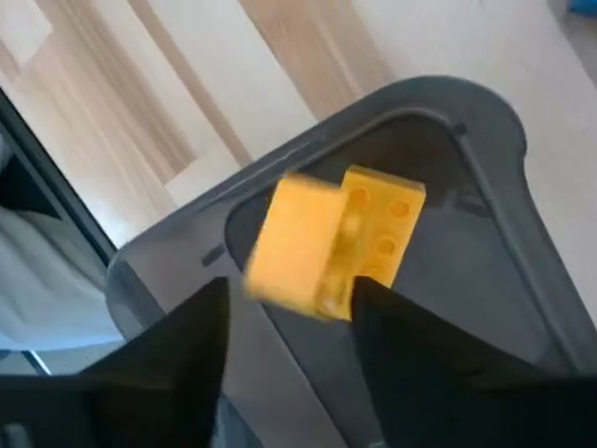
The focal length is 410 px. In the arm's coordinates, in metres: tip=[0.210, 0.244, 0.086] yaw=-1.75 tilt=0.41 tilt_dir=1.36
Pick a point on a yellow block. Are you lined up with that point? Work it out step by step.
Yellow block: at (328, 243)
Spot straight below the gripper: (314, 262)
Error right in the picture ~ 0.003 m
Error up in the picture ~ 0.006 m
Picture right, in the arm's axes = (cos(yaw), sin(yaw)) = (cos(-1.75), sin(-1.75)) = (-0.178, -0.984)
Picture up, in the arm's axes = (-sin(yaw), cos(yaw)) = (0.984, -0.178)
Move = error right * picture right + error up * picture up = 0.003 * (-0.178, -0.984) + 0.006 * (0.984, -0.178) = (0.005, -0.004) m
New position = tip + move = (0.210, 0.244) + (0.005, -0.004) = (0.215, 0.240) m
Distance to move = sqrt(0.005**2 + (-0.004)**2) = 0.006 m
Lined up (within 0.02 m)? 0.006 < 0.02, so yes
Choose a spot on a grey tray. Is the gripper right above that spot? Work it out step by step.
Grey tray: at (496, 162)
Spot straight below the gripper: (314, 262)
Error right in the picture ~ 0.055 m
Error up in the picture ~ 0.023 m
Picture right, in the arm's axes = (cos(yaw), sin(yaw)) = (cos(-1.75), sin(-1.75)) = (-0.178, -0.984)
Picture up, in the arm's axes = (-sin(yaw), cos(yaw)) = (0.984, -0.178)
Move = error right * picture right + error up * picture up = 0.055 * (-0.178, -0.984) + 0.023 * (0.984, -0.178) = (0.013, -0.058) m
New position = tip + move = (0.210, 0.244) + (0.013, -0.058) = (0.223, 0.186) m
Distance to move = sqrt(0.013**2 + (-0.058)**2) = 0.059 m
Lined up (within 0.02 m)? 0.059 >= 0.02, so no
